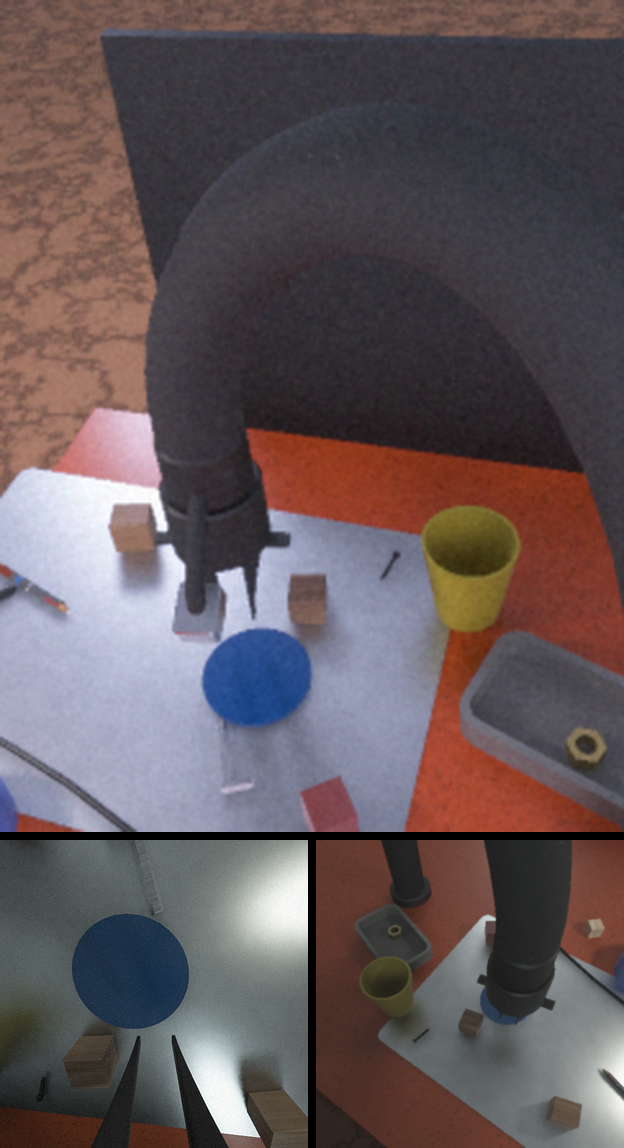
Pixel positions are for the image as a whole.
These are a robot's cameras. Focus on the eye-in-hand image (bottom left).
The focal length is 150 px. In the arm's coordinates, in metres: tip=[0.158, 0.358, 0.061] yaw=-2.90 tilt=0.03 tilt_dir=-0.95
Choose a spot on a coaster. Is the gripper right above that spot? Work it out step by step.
Coaster: at (130, 971)
Where the gripper would land: (156, 1023)
Error right in the picture: about -0.020 m
Error up in the picture: about 0.049 m
Picture right, in the arm's axes = (cos(yaw), sin(yaw)) = (cos(-2.90), sin(-2.90)) = (-0.971, -0.239)
Picture up, in the arm's axes = (-sin(yaw), cos(yaw)) = (0.239, -0.971)
Move = error right * picture right + error up * picture up = -0.020 * (-0.971, -0.239) + 0.049 * (0.239, -0.971) = (0.031, -0.043) m
New position = tip + move = (0.158, 0.358) + (0.031, -0.043) = (0.189, 0.315) m
Distance to move = sqrt(0.031^2 + (-0.043)^2) = 0.053 m
Lined up (within 0.02 m)? 0.053 >= 0.02, so no
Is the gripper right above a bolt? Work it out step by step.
Bolt: at (41, 1091)
Where the gripper would land: (156, 1023)
Error right in the picture: about -0.126 m
Error up in the picture: about -0.079 m
Picture right, in the arm's axes = (cos(yaw), sin(yaw)) = (cos(-2.90), sin(-2.90)) = (-0.971, -0.239)
Picture up, in the arm's axes = (-sin(yaw), cos(yaw)) = (0.239, -0.971)
Move = error right * picture right + error up * picture up = -0.126 * (-0.971, -0.239) + (-0.079) * (0.239, -0.971) = (0.103, 0.107) m
New position = tip + move = (0.158, 0.358) + (0.103, 0.107) = (0.261, 0.465) m
Distance to move = sqrt(0.103^2 + 0.107^2) = 0.149 m
Lined up (within 0.02 m)? 0.149 >= 0.02, so no
